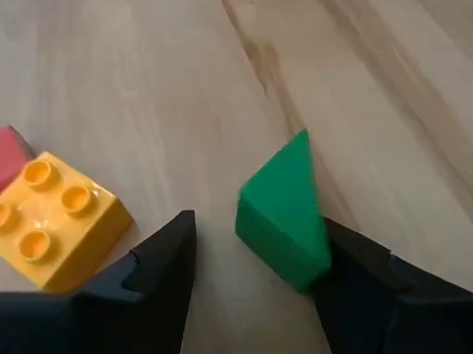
To set a cup down right next to the yellow block at (51, 221), which side of the image should it go on, left or right? left
Exchanging the yellow block at (51, 221) with the small green block at (284, 214), does the yellow block at (51, 221) travel toward the image's left or right side? right
